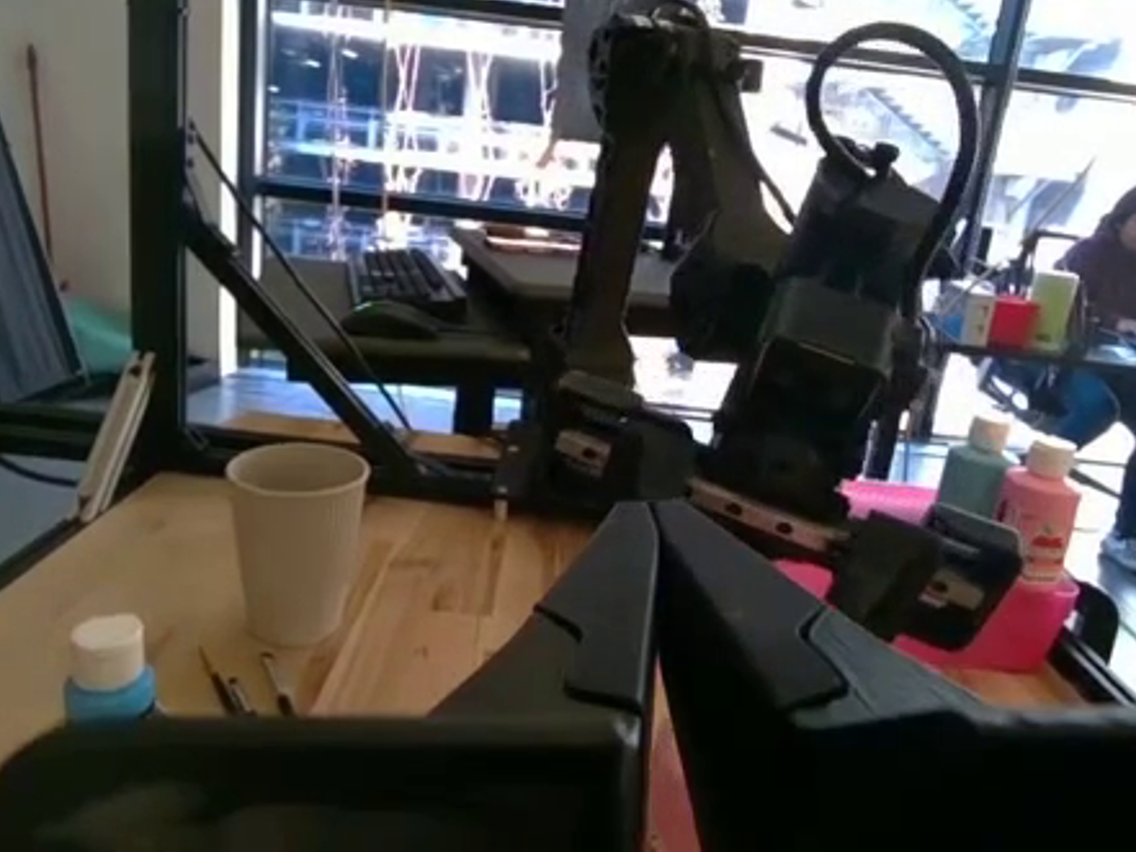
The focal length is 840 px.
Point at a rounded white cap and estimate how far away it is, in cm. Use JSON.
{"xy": [109, 637], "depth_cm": 33.9}
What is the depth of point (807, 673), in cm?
6.3
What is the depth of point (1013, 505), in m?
0.56
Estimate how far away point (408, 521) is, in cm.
69.4
